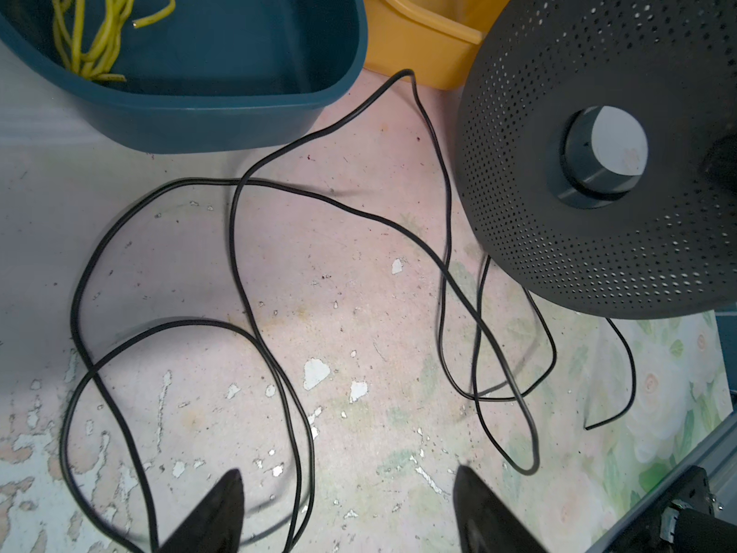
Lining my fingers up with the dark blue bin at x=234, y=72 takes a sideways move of 7.1 cm left.
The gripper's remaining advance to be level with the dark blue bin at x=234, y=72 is 18.4 cm.
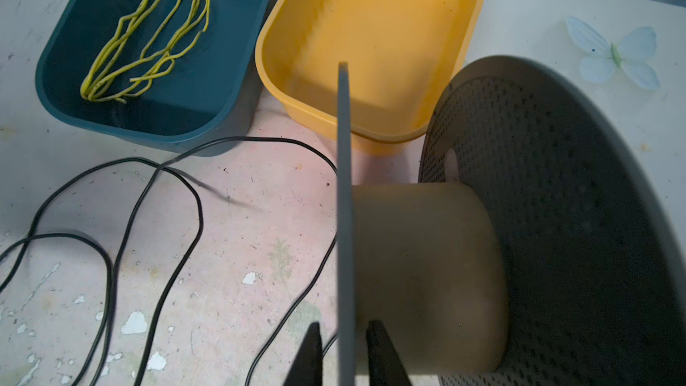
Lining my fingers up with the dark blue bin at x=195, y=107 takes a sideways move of 14.7 cm left.
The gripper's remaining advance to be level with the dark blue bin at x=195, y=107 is 21.9 cm.
